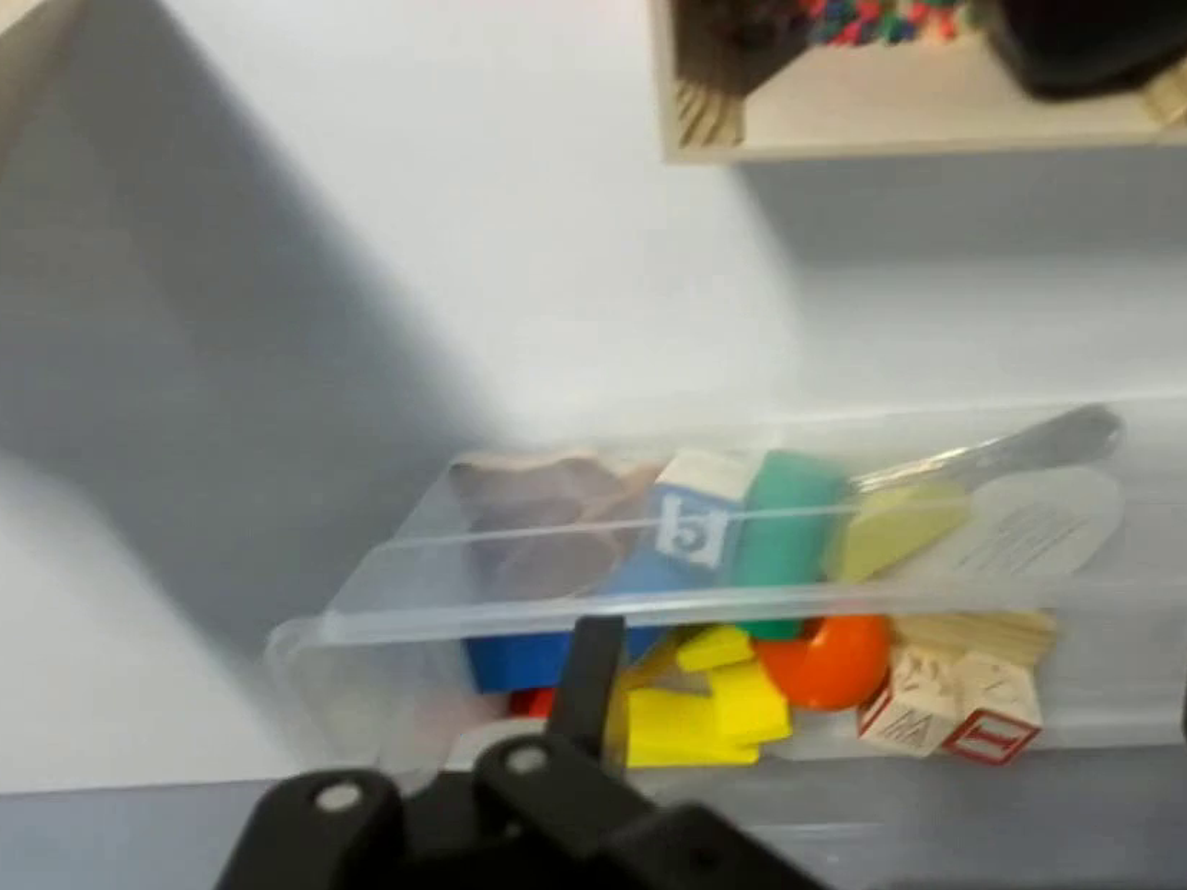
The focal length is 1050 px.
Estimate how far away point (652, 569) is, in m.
0.311
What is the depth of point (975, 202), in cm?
31.9
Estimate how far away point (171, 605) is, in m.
0.460
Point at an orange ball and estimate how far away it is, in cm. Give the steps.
Pixel: (823, 668)
Endpoints: (774, 683), (891, 644)
Size in pixels = sqrt((891 - 774)^2 + (683 - 644)^2) = 123 px
True size ≈ 4.6 cm
Distance = focal length * true size / size in pixels = 1050 * 4.6 / 123 = 39.3 cm
